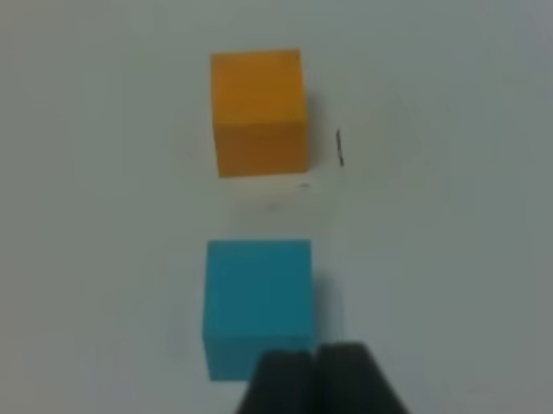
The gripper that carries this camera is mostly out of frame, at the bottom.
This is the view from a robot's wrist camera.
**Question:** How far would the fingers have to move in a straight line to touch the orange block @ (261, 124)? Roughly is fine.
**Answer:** Roughly 0.29 metres.

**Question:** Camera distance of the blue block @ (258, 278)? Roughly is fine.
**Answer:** Maybe 0.36 metres.

